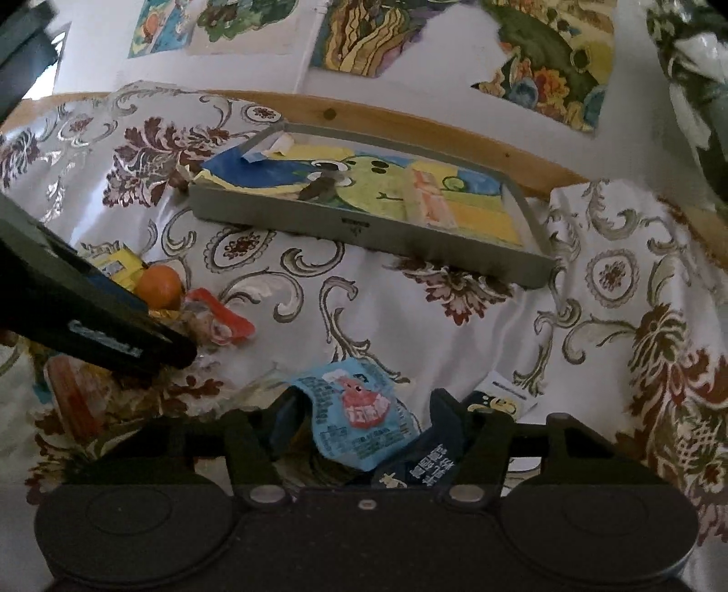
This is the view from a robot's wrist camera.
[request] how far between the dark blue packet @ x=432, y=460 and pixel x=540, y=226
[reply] 10.9 inches
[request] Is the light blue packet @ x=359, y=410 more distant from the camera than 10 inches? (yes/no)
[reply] no
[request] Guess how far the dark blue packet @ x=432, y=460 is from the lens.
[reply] 6.3 inches
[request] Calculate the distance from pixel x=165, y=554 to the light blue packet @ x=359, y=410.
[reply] 5.3 inches
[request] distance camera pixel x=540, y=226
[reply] 12.6 inches
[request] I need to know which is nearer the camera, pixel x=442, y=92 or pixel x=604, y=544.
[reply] pixel x=604, y=544
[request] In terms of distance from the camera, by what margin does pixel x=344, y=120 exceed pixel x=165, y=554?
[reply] 16.8 inches
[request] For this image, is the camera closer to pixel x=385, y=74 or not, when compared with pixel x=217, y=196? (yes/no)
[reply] no
